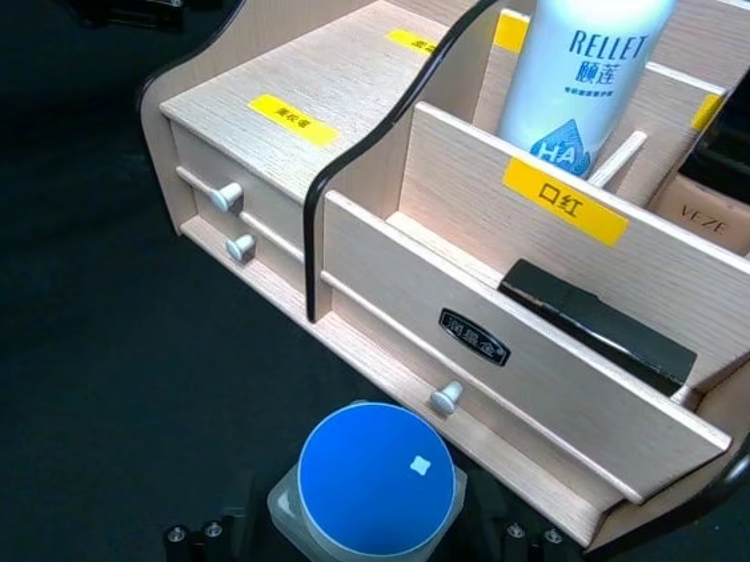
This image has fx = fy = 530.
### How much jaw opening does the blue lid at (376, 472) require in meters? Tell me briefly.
The estimated width of the blue lid at (376, 472) is 0.052 m.

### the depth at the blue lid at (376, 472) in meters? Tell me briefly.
The distance between the lens and the blue lid at (376, 472) is 0.179 m.

